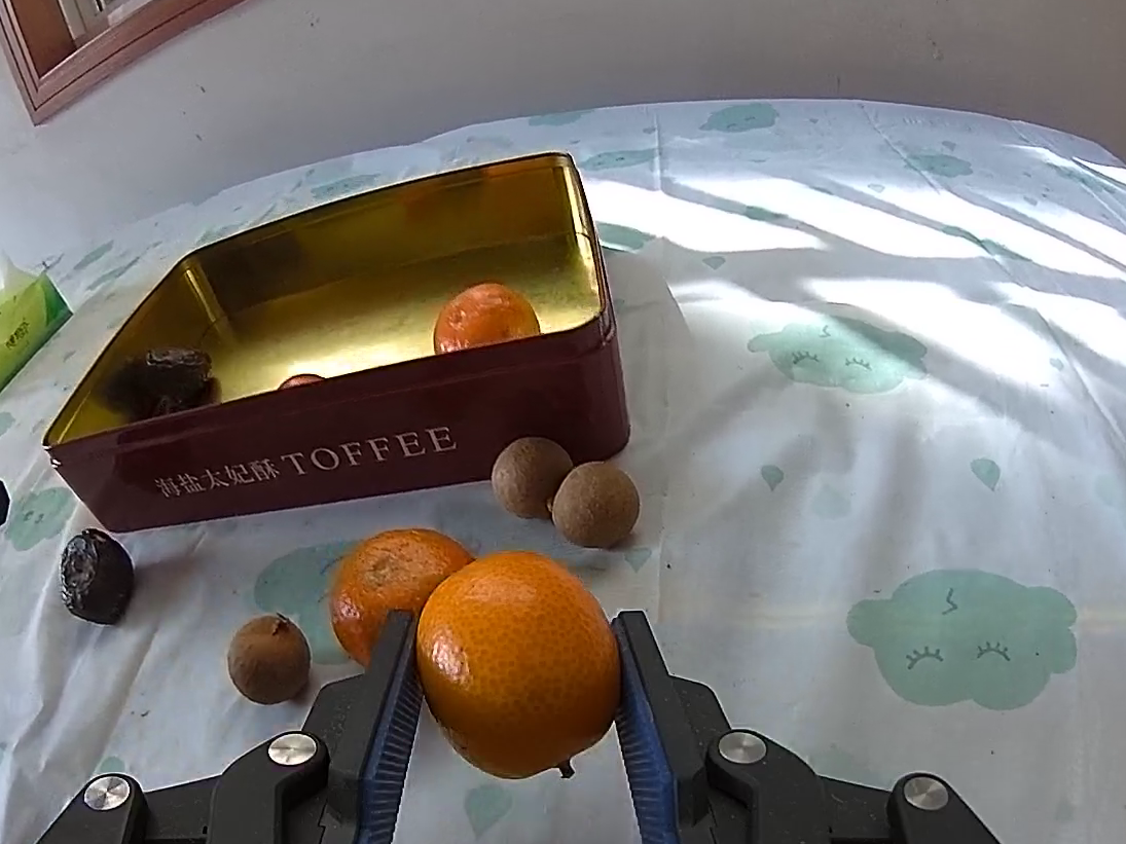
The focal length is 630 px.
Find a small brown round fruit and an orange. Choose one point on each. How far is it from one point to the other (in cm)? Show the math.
Small brown round fruit: pixel (269, 657), depth ≈ 15.6 cm
Orange: pixel (515, 648), depth ≈ 9.6 cm
Difference across the image ≈ 6.9 cm
Depth difference = 15.6 − 9.6 = 6.0 cm
Straight-line distance = √(difference across the image² + depth difference²) = √(6.9² + 6.0²) = 9.1 cm
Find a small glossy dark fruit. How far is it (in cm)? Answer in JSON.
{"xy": [98, 574], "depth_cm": 19.6}
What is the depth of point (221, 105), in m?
0.664
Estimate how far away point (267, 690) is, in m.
0.155
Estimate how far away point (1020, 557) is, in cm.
14.0
